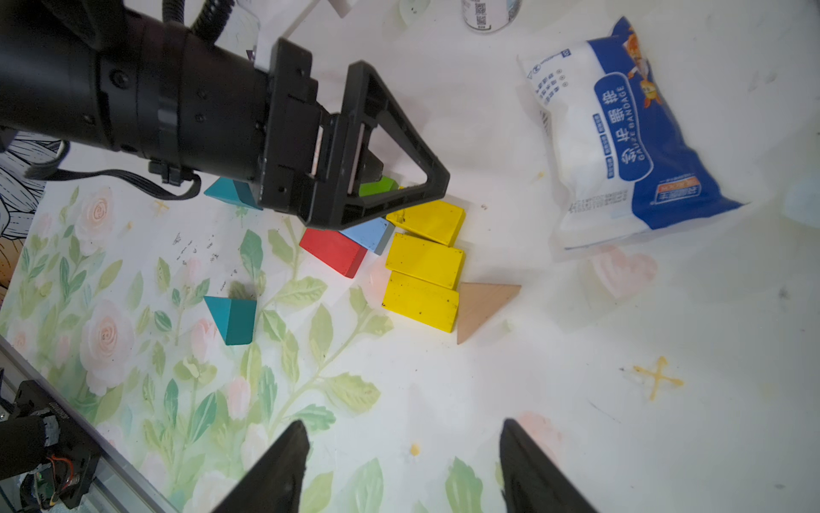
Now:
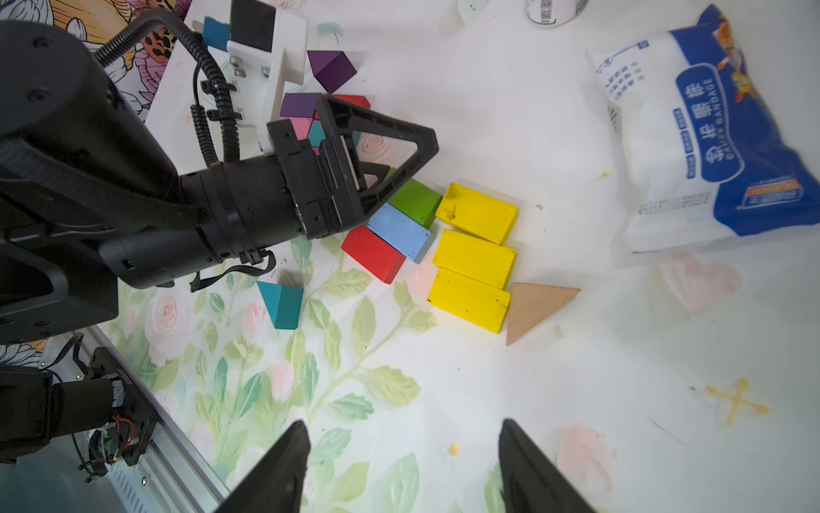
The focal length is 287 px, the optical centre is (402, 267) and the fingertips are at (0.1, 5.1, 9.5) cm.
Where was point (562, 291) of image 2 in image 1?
[505, 288]
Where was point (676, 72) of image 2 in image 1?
[594, 80]
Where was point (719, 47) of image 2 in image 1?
[629, 57]
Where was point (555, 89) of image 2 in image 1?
[493, 93]
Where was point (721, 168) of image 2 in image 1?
[634, 168]
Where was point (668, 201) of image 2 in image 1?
[593, 199]
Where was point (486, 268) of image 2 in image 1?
[437, 270]
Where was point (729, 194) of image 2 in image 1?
[643, 191]
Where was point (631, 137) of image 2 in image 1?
[559, 140]
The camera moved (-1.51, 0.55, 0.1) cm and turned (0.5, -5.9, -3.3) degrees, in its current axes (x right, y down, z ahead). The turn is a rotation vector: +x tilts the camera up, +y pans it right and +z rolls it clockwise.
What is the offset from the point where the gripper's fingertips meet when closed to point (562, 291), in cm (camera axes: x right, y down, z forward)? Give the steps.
Match in image 1: (505, 288)
Lens distortion: small
Without the rotation = (505, 288) rotated by (-0.5, 5.9, 3.3) degrees = (538, 299)
Disparity in x = 538 - 562 = -24 px
Pixels from centre = 538 - 402 = 136 px
Depth = (focal length · move right - pixels from centre · move ahead) / disparity = (287 · (-1.51) - 136 · 0.1) / (-24) = (-433.37 - 13.6) / (-24) = -446.97 / (-24) = 18.6 cm
Right of the camera ≈ 10.4 cm
Down from the camera ≈ 1.4 cm
Offset = (right, down, depth) - fingertips = (10.4, 1.4, 18.6) - (0.1, 5.1, 9.5) = (10.3, -3.7, 9.1) cm
Is that point where the fingertips would close? no
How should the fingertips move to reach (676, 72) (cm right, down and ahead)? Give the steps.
Match in image 1: (594, 80)
Lens distortion: small
Without the rotation = (594, 80) rotated by (-0.5, 5.9, 3.3) degrees = (650, 82)
Disparity in x = 650 - 676 = -26 px
Pixels from centre = 650 - 402 = 248 px
Depth = (focal length · move right - pixels from centre · move ahead) / disparity = (287 · (-1.51) - 248 · 0.1) / (-26) = (-433.37 - 24.8) / (-26) = -458.17 / (-26) = 17.6 cm
Right of the camera ≈ 16.9 cm
Down from the camera ≈ -11.2 cm
Offset = (right, down, depth) - fingertips = (16.9, -11.2, 17.6) - (0.1, 5.1, 9.5) = (16.8, -16.3, 8.1) cm
Is that point where the fingertips would close? no
